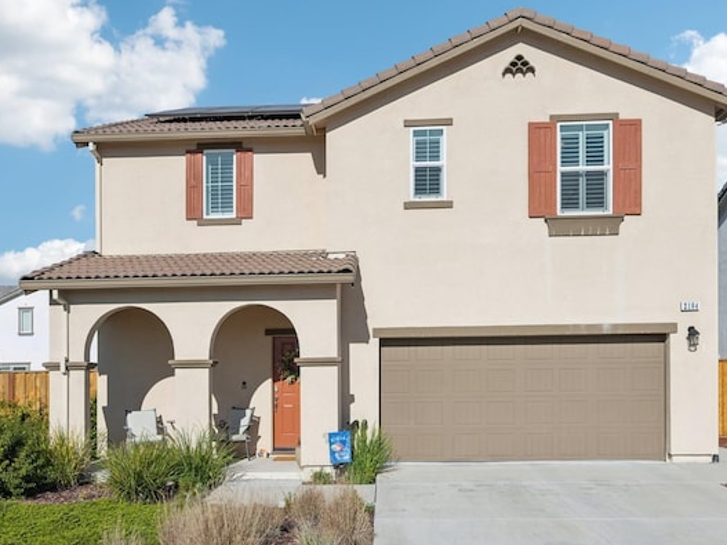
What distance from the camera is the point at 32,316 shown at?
3618cm

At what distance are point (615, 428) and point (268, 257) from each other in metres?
7.20

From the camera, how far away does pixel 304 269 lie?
12.1 meters

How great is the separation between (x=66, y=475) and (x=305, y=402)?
3902 mm

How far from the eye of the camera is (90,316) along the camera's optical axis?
12.6 metres

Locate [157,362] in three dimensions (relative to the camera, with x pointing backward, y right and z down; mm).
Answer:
(-14109, -4102, 1789)

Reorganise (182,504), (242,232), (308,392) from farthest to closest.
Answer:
(242,232), (308,392), (182,504)

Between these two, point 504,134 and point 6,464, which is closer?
point 6,464

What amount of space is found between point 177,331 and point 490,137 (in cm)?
671

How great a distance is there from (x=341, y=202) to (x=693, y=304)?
6.72 meters

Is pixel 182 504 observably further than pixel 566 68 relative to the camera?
No

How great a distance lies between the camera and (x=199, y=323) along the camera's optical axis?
12.4 m

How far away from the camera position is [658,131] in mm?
13151

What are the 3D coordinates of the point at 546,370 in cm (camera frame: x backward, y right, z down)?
(-1326, 342, 182)

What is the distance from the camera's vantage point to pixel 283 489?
36.1 feet

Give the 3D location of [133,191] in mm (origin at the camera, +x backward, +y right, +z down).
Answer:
(-14562, -4740, -1674)

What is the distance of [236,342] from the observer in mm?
14085

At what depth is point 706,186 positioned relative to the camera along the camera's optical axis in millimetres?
13076

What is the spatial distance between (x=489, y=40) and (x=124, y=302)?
817cm

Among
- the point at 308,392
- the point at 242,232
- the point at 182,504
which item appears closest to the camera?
the point at 182,504

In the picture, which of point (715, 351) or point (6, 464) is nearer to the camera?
point (6, 464)

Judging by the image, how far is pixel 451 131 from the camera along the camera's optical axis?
13298 millimetres

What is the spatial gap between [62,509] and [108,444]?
14.0ft
